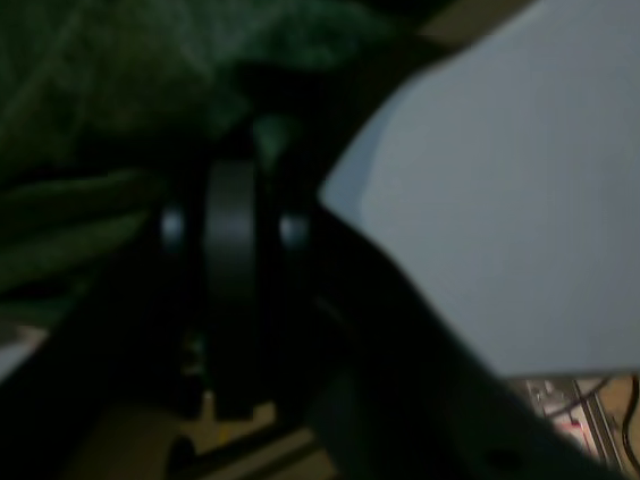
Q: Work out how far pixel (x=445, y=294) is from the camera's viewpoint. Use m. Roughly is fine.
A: 0.11
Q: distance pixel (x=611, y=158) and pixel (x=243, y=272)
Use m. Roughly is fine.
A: 0.06
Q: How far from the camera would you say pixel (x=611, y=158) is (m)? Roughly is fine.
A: 0.09
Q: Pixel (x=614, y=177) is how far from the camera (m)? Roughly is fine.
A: 0.09
